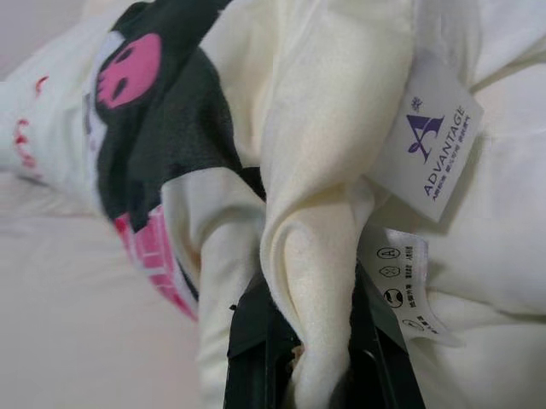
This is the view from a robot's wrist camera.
[request] I wonder if the surface at 317,310 is further away from the camera than the surface at 473,35.
[reply] no
[request] For this image, determine the depth of the surface at 189,216. Use inches.
[reply] 3.9 inches
[request] How long would a straight line from the surface at 473,35 to the cream cloth near 307,256 be? Use inches.
[reply] 3.9 inches
[request] Camera-wise, the cream cloth near 307,256 or the surface at 435,359, which is closer?
[reply] the cream cloth near 307,256
